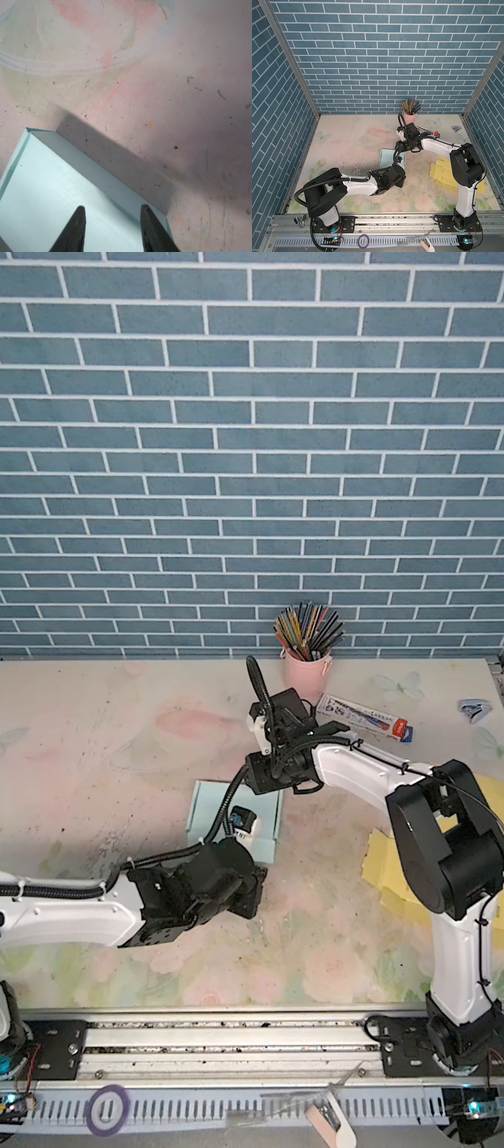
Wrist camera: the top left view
In the photo, the paper box at pixel (58, 187) is found to the left of the gripper.
The gripper's remaining advance to be level with the paper box at pixel (58, 187) is 3.2 centimetres.
